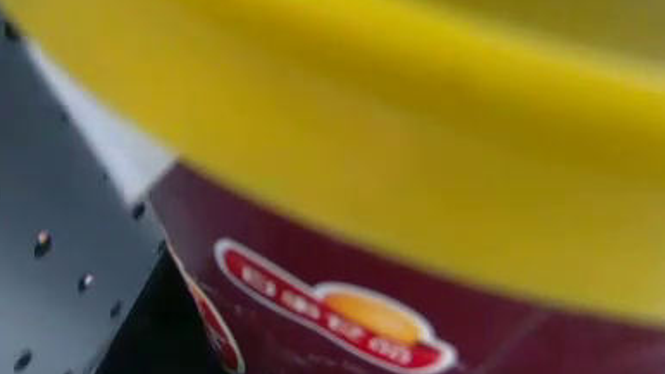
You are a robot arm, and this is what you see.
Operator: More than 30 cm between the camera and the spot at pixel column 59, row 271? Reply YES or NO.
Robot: NO
